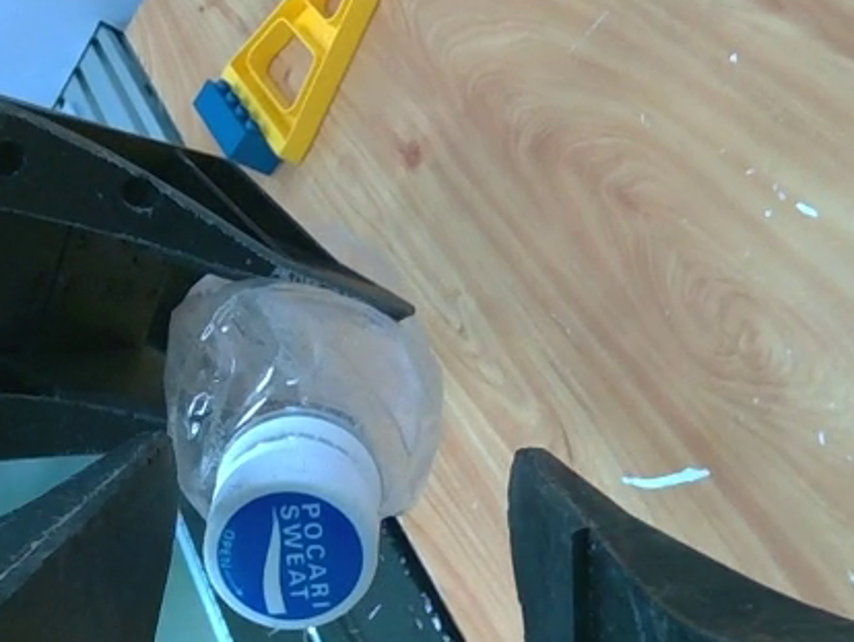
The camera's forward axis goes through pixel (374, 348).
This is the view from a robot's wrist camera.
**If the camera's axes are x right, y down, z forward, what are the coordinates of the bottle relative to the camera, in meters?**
(-0.016, 0.007, 0.193)

